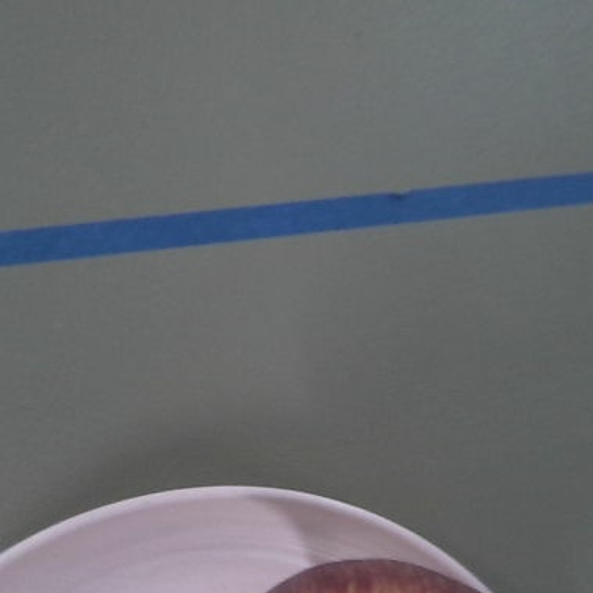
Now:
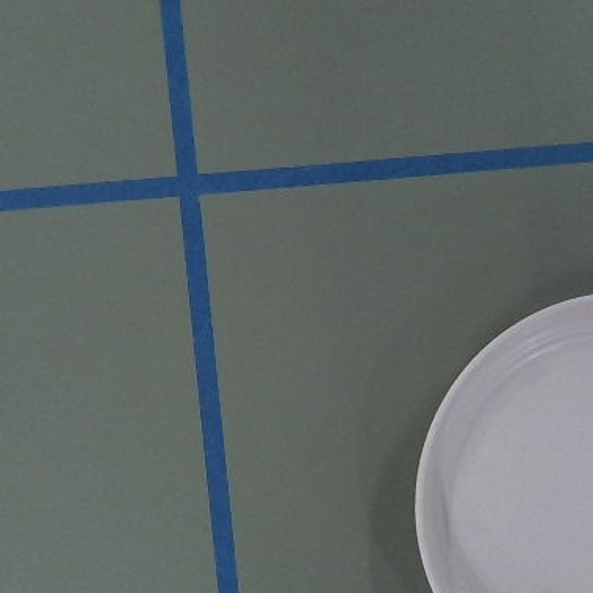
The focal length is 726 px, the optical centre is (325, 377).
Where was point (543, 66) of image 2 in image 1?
[82, 88]
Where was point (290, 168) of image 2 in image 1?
out of view
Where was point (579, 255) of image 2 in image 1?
[160, 409]
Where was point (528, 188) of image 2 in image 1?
[61, 296]
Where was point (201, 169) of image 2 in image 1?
out of view
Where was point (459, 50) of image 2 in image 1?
out of view
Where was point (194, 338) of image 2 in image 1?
out of view
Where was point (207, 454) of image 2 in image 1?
out of view
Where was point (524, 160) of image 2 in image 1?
[54, 247]
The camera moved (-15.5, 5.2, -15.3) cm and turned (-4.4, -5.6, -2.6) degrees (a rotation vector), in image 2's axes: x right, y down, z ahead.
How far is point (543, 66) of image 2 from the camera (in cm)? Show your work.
Match in image 1: (82, 88)
Lens distortion: small
Corrected for the turn = (82, 88) rotated by (4.4, 5.6, 2.6) degrees = (166, 21)
Disparity in x = 166 − 543 = -377 px
Pixels from centre = 166 − 325 = -159 px
Depth = (focal length × move right − pixels from centre × move ahead) / disparity = (726 × (-15.5) − (-159) × (-15.3)) / (-377) = (-11253 − 2432.7) / (-377) = -13685.7 / (-377) = 36.3 cm
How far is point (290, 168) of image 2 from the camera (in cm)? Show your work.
Match in image 1: out of view, so can't triangulate
Depth ≈ 35.9 cm
